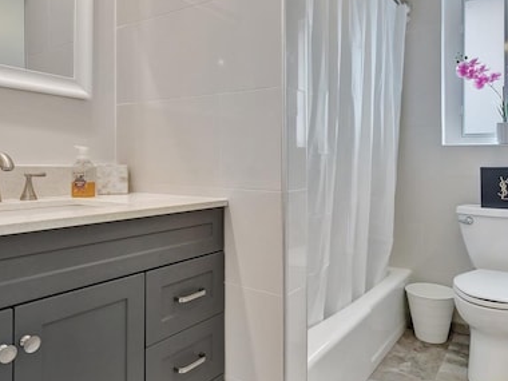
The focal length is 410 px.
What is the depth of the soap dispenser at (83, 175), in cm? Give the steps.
Edge pixels: (83, 145), (83, 198)
Physical size: about 17.7 cm
Size in the image = 198 - 145 = 53 px
Distance = focal length * physical size / size in the image = 410 * 17.7 / 53 = 136.9 cm
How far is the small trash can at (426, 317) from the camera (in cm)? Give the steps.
Edge pixels: (429, 282), (429, 344)
Physical size: about 33.4 cm
Size in the image = 344 - 282 = 62 px
Distance = focal length * physical size / size in the image = 410 * 33.4 / 62 = 220.9 cm
